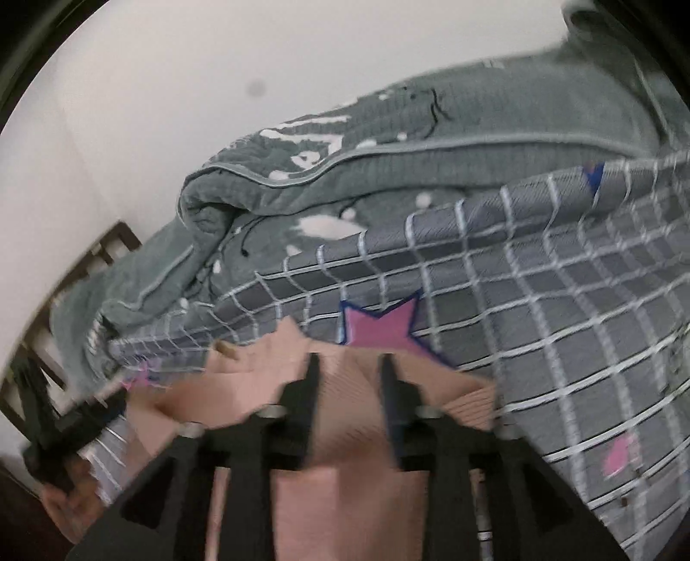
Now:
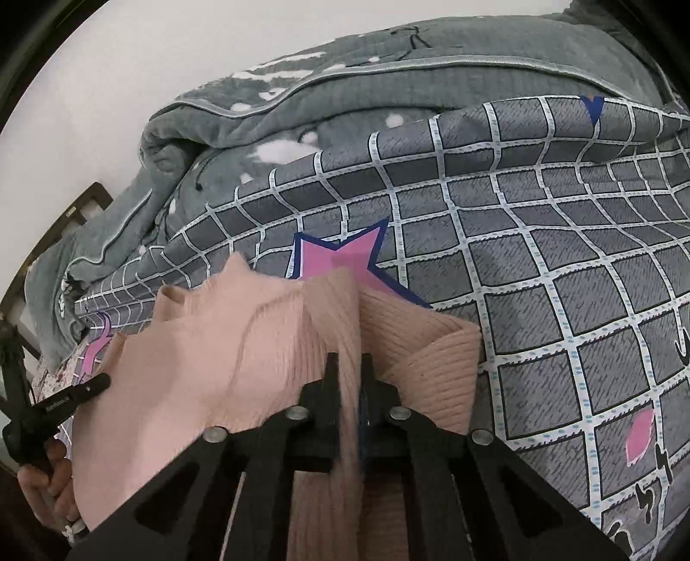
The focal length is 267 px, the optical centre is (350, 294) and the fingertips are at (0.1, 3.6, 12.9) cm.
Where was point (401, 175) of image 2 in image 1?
[431, 252]
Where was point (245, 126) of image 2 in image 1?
[286, 196]
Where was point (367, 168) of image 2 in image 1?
[404, 251]
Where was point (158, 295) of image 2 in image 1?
[210, 350]
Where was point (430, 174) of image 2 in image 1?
[455, 249]
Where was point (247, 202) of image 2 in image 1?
[297, 274]
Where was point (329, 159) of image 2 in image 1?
[372, 242]
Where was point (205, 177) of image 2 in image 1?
[251, 244]
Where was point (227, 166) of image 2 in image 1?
[271, 235]
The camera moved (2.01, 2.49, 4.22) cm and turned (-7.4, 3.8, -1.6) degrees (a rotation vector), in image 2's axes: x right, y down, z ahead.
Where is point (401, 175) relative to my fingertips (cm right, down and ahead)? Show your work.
In image 1: (431, 252)
Lens distortion: too large to triangulate
Depth ≈ 18.0 cm
Right of the camera ≈ 3.7 cm
Down from the camera ≈ -8.7 cm
From the fingertips = (right, down, depth) - fingertips = (3.7, -8.7, 18.0) - (0.1, 3.6, 12.9) = (3.6, -12.3, 5.1) cm
Would closing now pinch that exact spot? no
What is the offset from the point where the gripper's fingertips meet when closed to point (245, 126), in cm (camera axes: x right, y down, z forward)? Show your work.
In image 1: (286, 196)
Lens distortion: too large to triangulate
Depth ≈ 21.8 cm
Right of the camera ≈ -10.8 cm
Down from the camera ≈ -17.2 cm
From the fingertips = (right, down, depth) - fingertips = (-10.8, -17.2, 21.8) - (0.1, 3.6, 12.9) = (-10.9, -20.8, 8.9) cm
Would closing now pinch that exact spot? no
